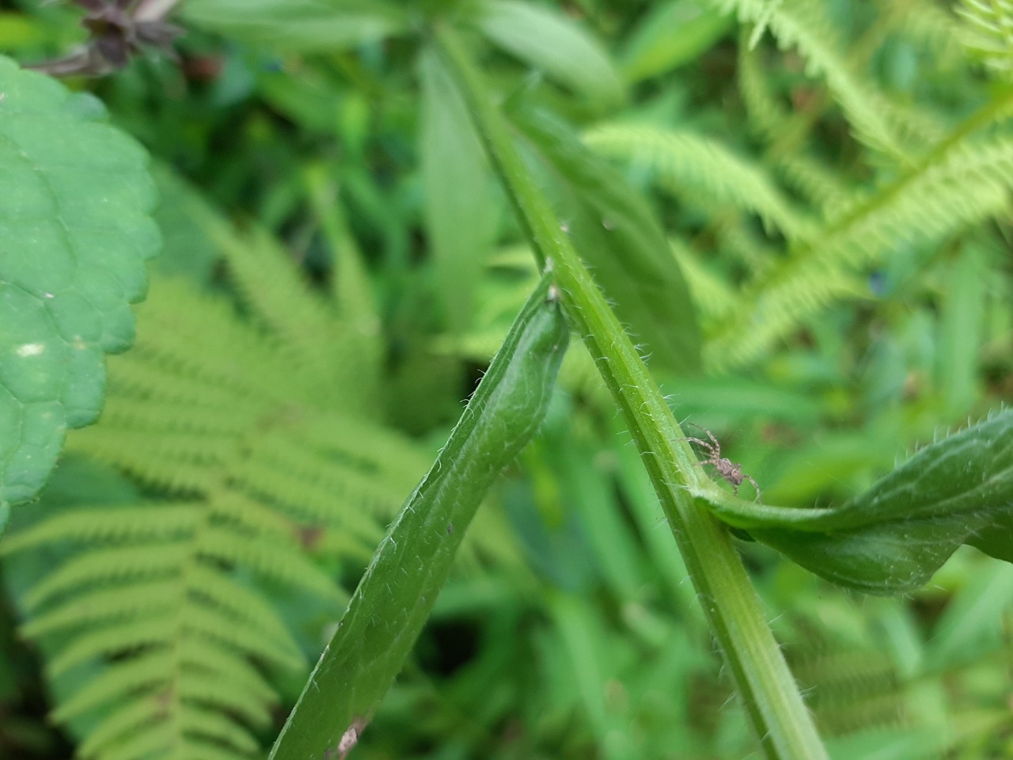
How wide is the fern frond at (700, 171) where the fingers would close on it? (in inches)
0.4 in
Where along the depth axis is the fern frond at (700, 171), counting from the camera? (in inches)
6.7 in
